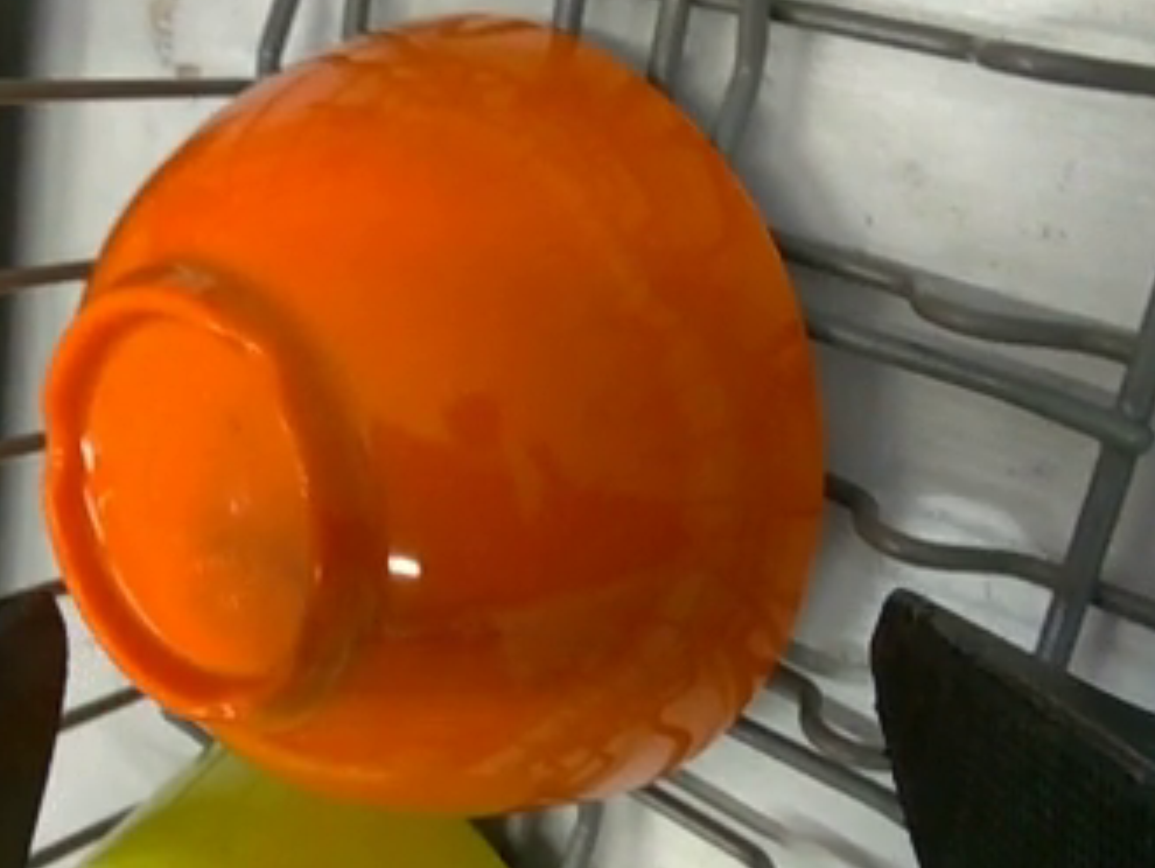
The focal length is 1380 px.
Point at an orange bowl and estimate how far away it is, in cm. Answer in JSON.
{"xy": [432, 488], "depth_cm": 15.0}
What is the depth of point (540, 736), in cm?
16.5
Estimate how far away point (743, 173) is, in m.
0.18
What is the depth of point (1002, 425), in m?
0.17
